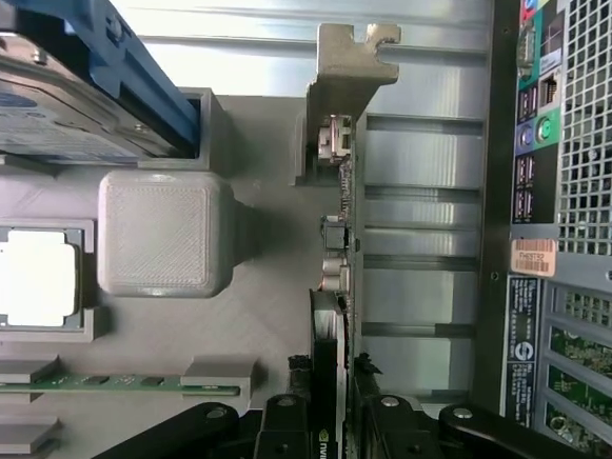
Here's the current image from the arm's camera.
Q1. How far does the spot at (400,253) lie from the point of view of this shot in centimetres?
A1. Roughly 24.1 cm from the viewpoint.

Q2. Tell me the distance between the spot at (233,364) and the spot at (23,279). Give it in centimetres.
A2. approx 11.8 cm

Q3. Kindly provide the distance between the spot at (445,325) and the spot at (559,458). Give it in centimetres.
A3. About 16.4 cm, straight-line.

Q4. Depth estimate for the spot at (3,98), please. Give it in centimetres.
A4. The depth is 11.5 cm.

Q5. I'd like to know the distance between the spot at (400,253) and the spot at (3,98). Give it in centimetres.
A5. Looks like 19.3 cm.

